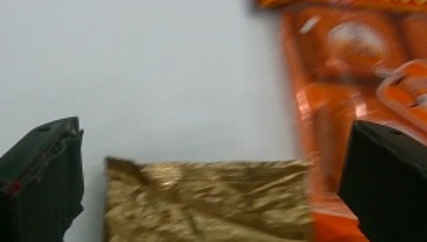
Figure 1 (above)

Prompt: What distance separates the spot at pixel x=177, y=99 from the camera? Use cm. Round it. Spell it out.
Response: Twenty-one centimetres.

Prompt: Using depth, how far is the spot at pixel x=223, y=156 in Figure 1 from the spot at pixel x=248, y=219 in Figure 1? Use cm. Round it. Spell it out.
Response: Five centimetres.

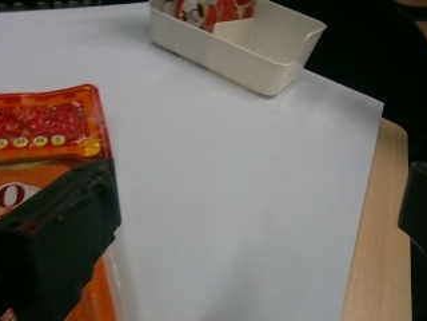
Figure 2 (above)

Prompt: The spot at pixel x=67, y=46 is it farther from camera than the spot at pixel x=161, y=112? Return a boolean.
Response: True

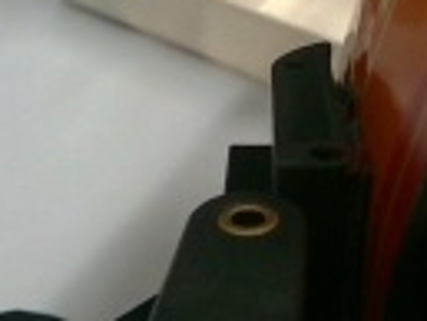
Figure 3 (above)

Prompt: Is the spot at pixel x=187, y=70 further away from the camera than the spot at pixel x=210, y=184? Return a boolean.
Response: True

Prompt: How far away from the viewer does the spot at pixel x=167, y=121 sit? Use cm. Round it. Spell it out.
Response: Thirty-seven centimetres.

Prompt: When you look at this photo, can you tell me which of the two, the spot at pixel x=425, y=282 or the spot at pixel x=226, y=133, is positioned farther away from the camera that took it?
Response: The spot at pixel x=226, y=133.

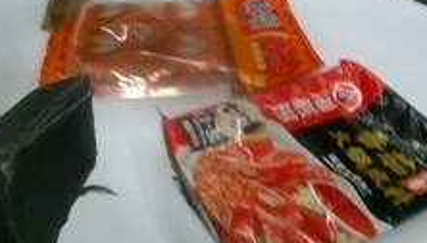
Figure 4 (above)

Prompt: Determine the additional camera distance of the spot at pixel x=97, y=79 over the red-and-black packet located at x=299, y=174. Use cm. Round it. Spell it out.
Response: Nine centimetres.

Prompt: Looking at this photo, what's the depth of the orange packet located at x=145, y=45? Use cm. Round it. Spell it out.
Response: Forty centimetres.

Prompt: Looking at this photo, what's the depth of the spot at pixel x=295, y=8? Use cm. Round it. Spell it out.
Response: Fifty centimetres.

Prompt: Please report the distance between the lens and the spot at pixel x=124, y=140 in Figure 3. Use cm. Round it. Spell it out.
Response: Thirty-six centimetres.

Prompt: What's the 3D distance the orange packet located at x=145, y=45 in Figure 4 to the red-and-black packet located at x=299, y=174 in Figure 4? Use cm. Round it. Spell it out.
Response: Twenty centimetres.

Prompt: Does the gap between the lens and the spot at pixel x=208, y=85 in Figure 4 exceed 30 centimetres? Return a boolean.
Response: True

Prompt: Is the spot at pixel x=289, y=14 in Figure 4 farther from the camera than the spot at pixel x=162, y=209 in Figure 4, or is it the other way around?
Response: The spot at pixel x=289, y=14 in Figure 4.

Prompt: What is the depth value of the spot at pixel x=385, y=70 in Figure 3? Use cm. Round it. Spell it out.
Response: Eight centimetres.

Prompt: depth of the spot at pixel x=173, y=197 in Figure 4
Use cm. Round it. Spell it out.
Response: Thirty-one centimetres.

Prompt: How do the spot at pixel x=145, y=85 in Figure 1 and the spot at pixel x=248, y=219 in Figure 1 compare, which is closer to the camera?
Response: The spot at pixel x=248, y=219 in Figure 1.

